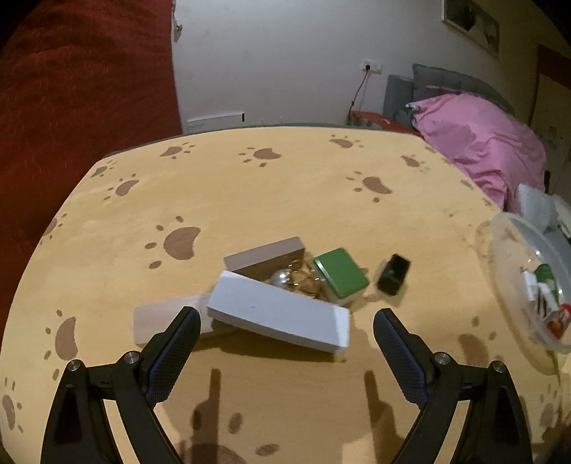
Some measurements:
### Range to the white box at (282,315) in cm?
13.4 centimeters

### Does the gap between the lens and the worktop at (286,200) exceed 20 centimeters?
yes

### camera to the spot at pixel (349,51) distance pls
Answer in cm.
123.9 centimeters

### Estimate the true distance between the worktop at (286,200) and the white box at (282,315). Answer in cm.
15.0 centimeters

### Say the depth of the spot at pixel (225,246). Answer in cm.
20.6 centimeters

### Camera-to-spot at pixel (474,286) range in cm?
17.6 centimeters

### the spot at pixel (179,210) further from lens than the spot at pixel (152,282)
yes

